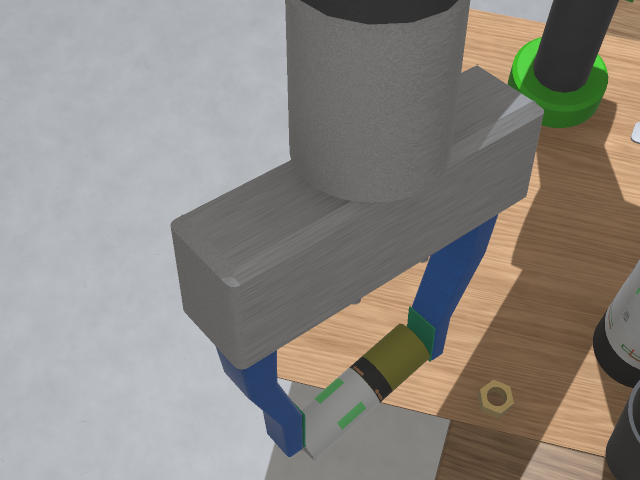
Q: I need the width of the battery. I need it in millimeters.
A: 20
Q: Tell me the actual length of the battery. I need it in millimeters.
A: 66
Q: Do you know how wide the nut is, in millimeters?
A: 29
